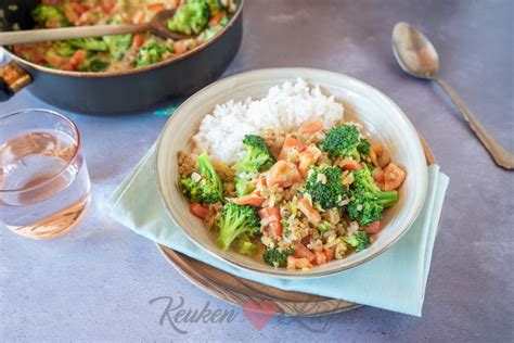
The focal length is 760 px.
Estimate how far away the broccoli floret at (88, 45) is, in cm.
66.1
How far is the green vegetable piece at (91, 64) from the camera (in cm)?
65.4
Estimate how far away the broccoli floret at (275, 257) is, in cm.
52.5
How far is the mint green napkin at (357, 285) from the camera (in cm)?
53.3
